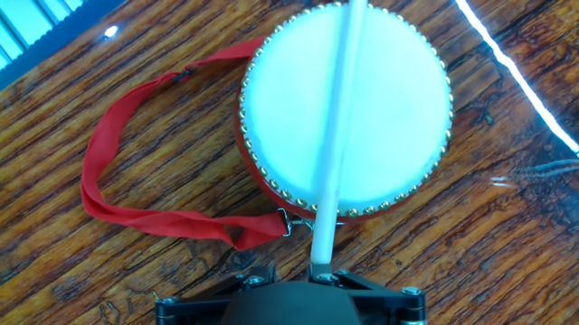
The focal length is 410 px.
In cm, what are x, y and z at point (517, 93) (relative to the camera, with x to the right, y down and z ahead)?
(23.0, -7.7, 42.2)

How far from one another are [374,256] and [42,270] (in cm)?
33.1

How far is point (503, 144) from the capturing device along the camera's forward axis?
16.50 inches

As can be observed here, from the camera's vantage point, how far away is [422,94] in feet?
1.001

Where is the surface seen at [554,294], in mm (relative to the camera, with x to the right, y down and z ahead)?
(264, 128, 413)

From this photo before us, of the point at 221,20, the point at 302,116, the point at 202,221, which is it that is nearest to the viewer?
the point at 302,116

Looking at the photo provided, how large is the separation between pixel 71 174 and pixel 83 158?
0.80 inches

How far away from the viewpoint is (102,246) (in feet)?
1.341

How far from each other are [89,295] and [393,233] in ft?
1.015

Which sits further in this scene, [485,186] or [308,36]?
[485,186]

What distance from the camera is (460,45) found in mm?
423

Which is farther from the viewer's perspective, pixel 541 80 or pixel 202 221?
pixel 541 80

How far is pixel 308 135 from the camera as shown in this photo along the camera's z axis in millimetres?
301

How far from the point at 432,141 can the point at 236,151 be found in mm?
196

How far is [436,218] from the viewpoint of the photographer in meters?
0.415

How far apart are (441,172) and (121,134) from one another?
1.072ft

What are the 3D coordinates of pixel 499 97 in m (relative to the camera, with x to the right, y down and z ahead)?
(0.212, -0.072, 0.421)

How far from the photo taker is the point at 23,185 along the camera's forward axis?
410 mm

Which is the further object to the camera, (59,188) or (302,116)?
(59,188)

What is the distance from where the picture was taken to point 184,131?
41.5cm

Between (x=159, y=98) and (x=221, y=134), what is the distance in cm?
7.2

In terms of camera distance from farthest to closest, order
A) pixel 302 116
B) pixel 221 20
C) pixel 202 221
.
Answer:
pixel 221 20 → pixel 202 221 → pixel 302 116

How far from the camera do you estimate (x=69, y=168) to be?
1.349ft
